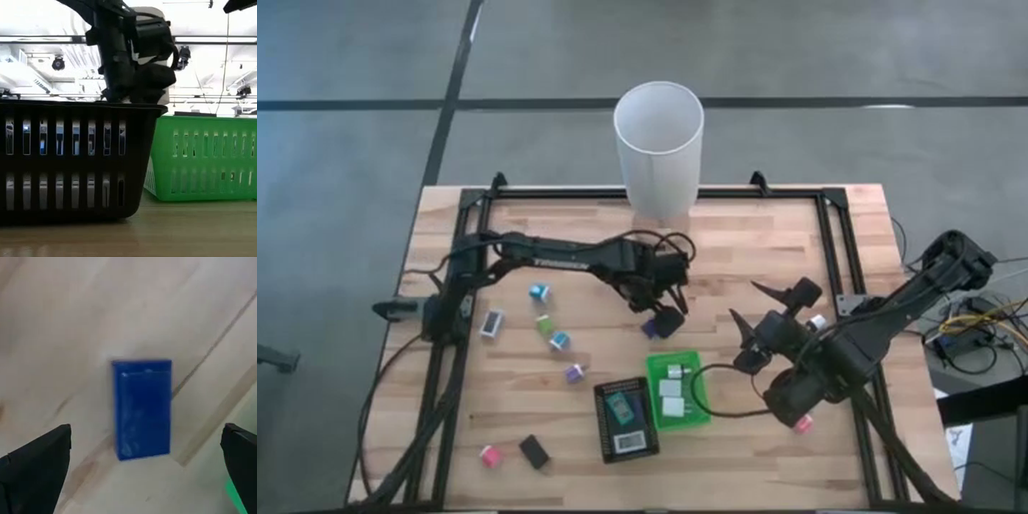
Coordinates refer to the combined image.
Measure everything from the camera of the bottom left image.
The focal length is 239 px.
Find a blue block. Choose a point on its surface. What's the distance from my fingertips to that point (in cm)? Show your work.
Where the fingertips would meet: pixel (148, 433), depth ≈ 11.0 cm
Blue block: pixel (141, 407), depth ≈ 14.1 cm
Ahead = object depth − fingertip depth = 14.1 − 11.0 = 3.1 cm
Right of the fingertips ≈ -0.1 cm
Down from the fingertips ≈ -1.0 cm
Total distance = √(ahead² + right² + down²) = √(3.1² + (-0.1)² + (-1.0)²) = 3.3 cm
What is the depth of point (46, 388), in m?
0.14
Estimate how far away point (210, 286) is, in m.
0.15
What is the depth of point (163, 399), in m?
0.14
